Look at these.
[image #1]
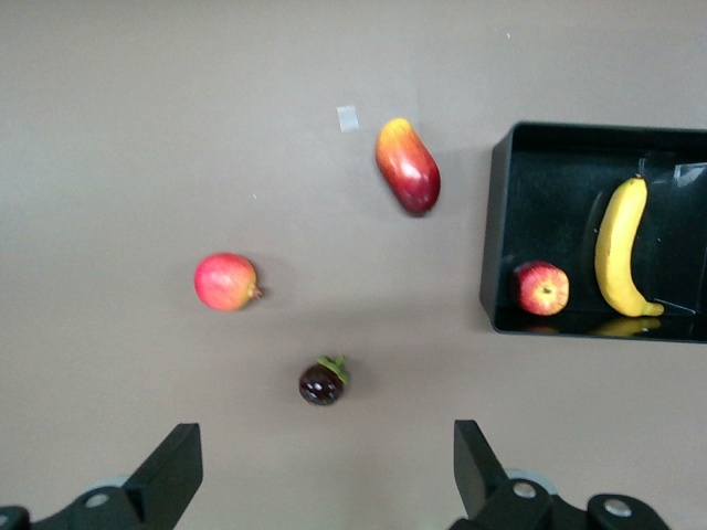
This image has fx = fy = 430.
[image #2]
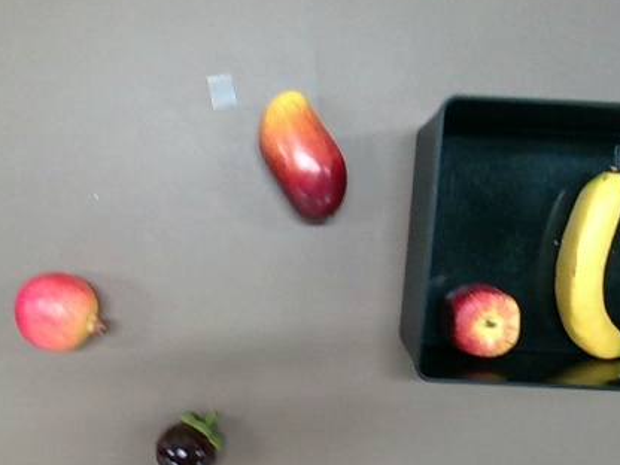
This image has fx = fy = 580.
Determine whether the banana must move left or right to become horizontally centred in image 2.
left
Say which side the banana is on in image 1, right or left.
right
